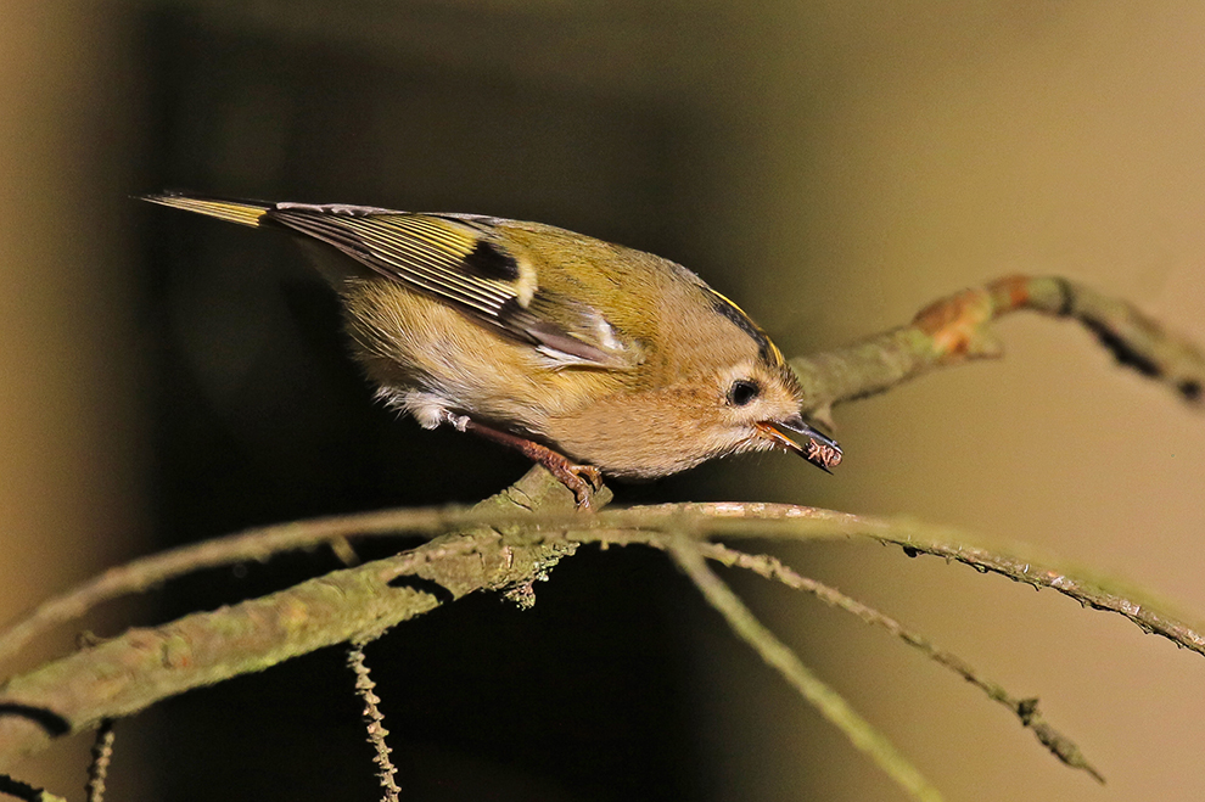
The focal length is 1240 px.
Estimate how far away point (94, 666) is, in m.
0.140
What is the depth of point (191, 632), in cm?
14.6
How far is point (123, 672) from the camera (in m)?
0.141
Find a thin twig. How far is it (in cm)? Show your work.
Location: (915, 641)
Opposite edges: (707, 543), (1102, 777)
Size in pixels = √((1102 - 707)² + (777 - 543)²) = 459 px
Actual size ≈ 5.5 cm
Depth = focal length × actual size / size in pixels = 1240 × 5.5 / 459 = 14.9 cm
